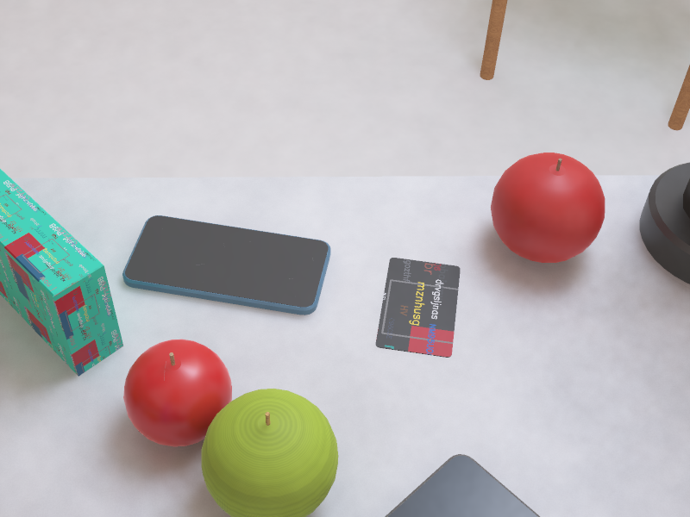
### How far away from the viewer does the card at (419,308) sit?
Maybe 69.2 cm.

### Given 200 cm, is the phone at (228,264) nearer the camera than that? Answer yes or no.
yes

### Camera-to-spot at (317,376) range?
About 65.0 cm.

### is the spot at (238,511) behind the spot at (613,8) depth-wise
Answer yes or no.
no

